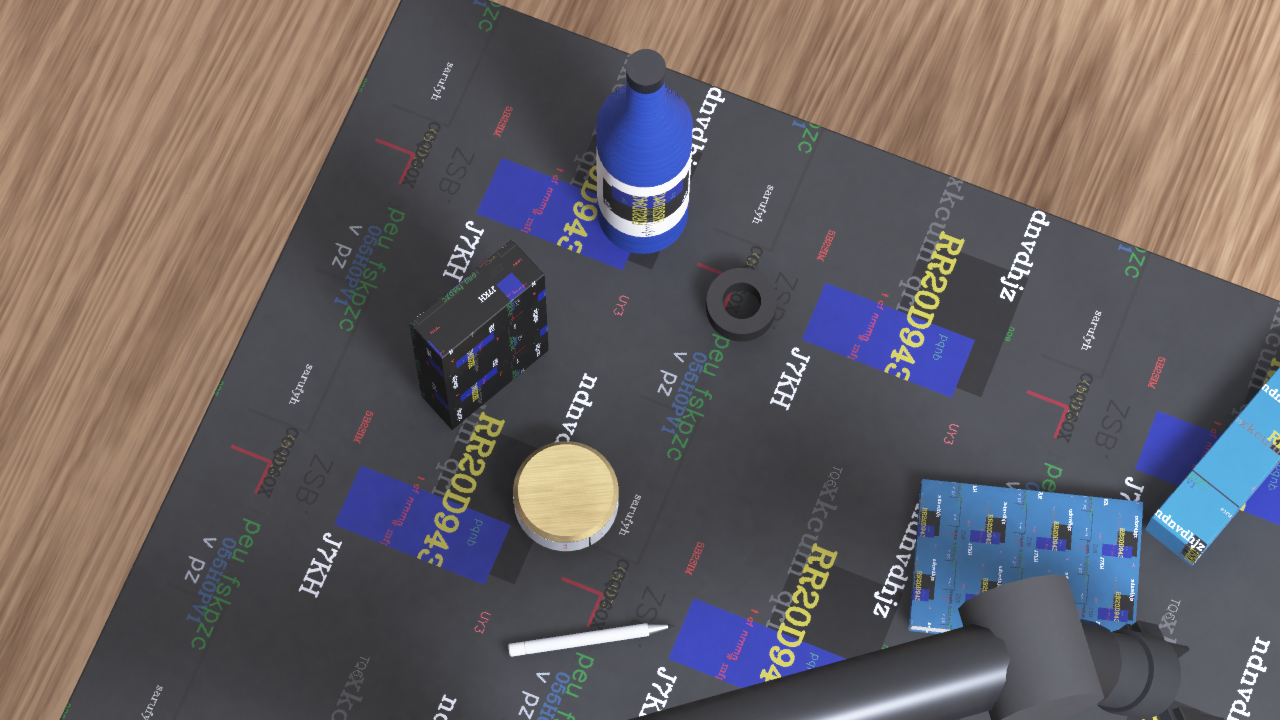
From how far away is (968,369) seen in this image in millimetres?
2850

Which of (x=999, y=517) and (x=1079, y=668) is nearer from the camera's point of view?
(x=1079, y=668)

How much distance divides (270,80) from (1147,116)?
0.95 meters

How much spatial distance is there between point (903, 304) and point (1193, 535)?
309 millimetres

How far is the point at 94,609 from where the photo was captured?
3561 millimetres

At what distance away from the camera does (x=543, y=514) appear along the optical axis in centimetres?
277.1

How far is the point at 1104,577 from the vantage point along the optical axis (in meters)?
2.77

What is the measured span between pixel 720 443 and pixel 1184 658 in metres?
0.41

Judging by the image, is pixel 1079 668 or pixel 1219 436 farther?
pixel 1219 436

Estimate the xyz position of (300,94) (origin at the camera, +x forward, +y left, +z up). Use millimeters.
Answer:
(3747, 368, 288)

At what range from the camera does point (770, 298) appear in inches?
112.14

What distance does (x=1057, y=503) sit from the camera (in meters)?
2.79

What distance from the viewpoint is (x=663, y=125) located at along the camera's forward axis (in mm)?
2675

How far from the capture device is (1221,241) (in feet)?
12.14

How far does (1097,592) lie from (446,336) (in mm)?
565

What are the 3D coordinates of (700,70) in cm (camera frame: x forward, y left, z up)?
(376.0, -6.6, 31.5)
